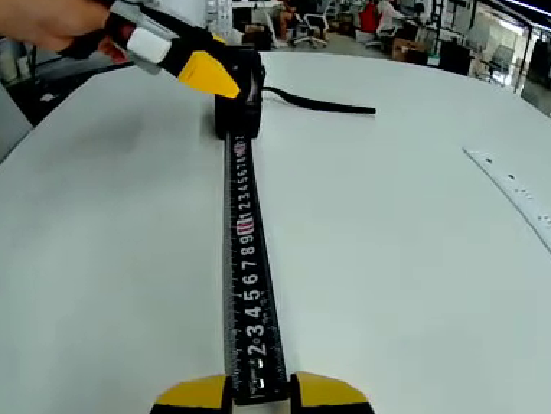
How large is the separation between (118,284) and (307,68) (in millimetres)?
490

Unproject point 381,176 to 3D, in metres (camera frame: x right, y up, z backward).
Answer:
(0.091, 0.027, -0.251)

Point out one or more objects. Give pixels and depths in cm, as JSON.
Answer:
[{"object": "blade", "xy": [247, 266], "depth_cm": 15.9}]

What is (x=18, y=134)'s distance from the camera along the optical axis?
32.6 cm

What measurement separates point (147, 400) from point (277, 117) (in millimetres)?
299

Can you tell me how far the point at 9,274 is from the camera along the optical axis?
15.2 centimetres

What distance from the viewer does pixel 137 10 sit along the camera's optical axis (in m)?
0.20

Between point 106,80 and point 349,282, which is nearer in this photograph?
point 349,282

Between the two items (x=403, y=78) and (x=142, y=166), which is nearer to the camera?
(x=142, y=166)

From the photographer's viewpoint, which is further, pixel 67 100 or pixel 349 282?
pixel 67 100

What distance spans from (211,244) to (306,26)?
4.49m

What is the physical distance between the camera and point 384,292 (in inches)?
6.39

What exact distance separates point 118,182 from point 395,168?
245mm

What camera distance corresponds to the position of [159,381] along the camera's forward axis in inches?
4.62

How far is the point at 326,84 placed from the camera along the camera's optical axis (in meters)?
0.45

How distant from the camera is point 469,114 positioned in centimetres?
42.1

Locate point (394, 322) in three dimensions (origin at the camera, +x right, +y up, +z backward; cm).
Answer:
(6.5, -6.1, -14.7)

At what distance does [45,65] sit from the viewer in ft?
3.38
